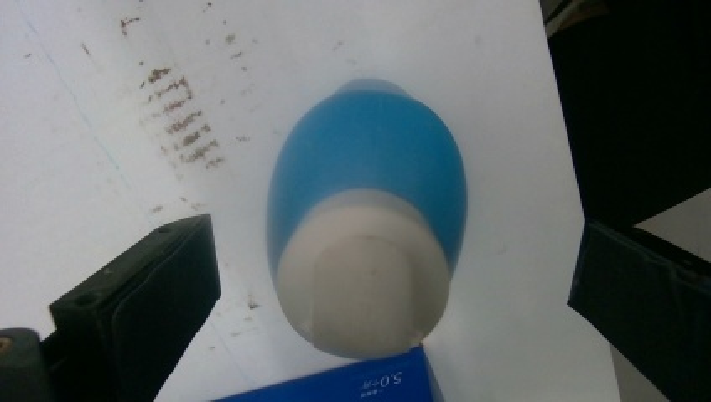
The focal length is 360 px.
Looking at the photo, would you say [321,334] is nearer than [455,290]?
Yes

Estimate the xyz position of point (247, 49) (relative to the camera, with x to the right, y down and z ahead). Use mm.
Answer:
(-68, -97, 231)

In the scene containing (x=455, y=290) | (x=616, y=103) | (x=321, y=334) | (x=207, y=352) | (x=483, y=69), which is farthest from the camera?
(x=616, y=103)

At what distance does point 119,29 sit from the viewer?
0.754 ft

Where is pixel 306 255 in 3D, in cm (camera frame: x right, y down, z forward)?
(-0.8, 0.9, 6.2)

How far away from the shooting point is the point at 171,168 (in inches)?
10.11

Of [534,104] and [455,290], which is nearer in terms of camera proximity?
[534,104]

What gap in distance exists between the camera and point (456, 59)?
228mm

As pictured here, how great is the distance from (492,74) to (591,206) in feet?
0.732

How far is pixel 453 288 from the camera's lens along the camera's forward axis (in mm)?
278

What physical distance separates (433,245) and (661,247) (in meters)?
0.048

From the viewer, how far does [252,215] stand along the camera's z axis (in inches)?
10.46

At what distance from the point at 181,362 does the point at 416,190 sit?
316 mm

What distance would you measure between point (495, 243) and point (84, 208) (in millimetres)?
306

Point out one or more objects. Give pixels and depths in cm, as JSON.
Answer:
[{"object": "white cap", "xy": [364, 290], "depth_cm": 5.8}]

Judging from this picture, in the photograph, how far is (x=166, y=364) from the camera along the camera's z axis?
7.3cm

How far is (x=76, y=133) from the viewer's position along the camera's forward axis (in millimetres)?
252

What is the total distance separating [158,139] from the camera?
0.251 metres
